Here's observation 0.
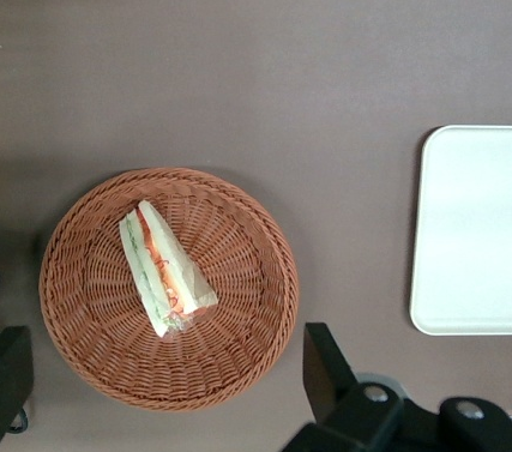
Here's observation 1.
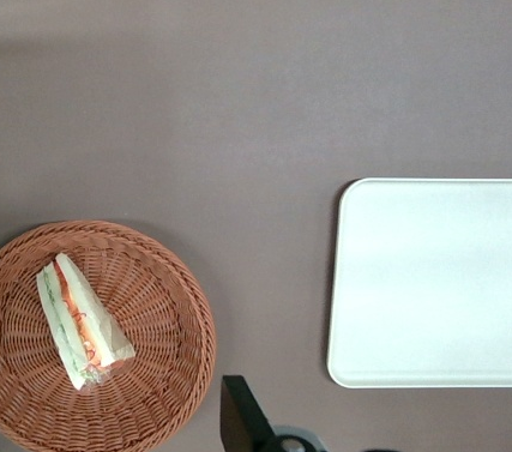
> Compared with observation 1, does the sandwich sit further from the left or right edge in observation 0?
Left.
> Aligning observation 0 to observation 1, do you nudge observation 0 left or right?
Left.
